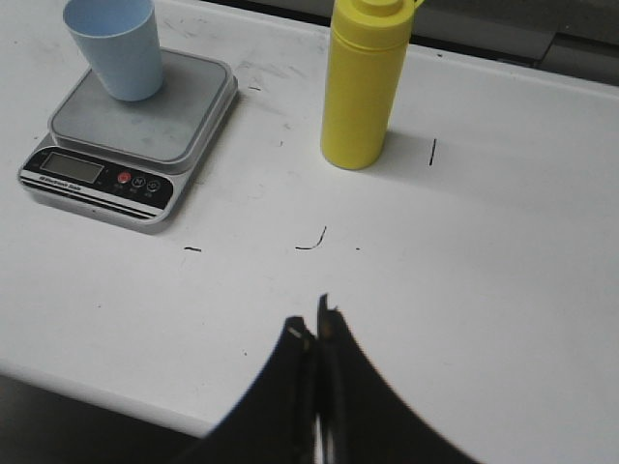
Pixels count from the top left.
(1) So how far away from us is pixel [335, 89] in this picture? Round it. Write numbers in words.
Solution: Forty centimetres.
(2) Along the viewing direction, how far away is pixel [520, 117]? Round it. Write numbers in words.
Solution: Fifty-three centimetres.
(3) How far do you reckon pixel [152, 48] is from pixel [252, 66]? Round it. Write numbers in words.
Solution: Fifteen centimetres.
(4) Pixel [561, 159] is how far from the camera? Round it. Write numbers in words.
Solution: Fifty centimetres.
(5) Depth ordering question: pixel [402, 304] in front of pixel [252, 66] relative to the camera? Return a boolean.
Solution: True
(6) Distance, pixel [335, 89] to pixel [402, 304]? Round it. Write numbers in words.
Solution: Nineteen centimetres.
